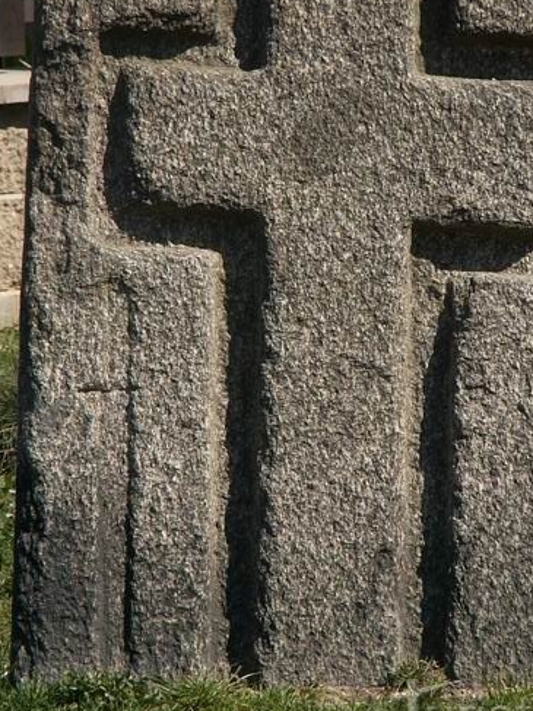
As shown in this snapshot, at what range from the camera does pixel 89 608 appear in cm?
714

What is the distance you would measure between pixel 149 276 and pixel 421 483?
675mm

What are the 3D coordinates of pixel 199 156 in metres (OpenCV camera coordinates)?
(-0.12, -0.37, 7.00)

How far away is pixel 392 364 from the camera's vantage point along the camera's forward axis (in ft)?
23.2

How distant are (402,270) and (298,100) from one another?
0.38 meters

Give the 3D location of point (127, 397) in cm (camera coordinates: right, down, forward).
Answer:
(-26, 8, 704)

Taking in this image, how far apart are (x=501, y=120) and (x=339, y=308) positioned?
1.52ft

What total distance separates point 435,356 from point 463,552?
0.37 m

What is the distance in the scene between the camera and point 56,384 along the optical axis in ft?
23.0

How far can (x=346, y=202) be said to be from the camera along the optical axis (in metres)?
7.01

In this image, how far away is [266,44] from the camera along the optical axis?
275 inches

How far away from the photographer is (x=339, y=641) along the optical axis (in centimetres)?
722

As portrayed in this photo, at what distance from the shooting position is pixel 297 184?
700cm

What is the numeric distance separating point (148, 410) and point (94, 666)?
524 millimetres

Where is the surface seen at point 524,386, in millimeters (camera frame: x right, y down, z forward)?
(479, 57, 7029)

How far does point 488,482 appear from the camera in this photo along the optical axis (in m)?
7.07

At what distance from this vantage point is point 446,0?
22.9 ft

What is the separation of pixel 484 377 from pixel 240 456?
1.64 feet
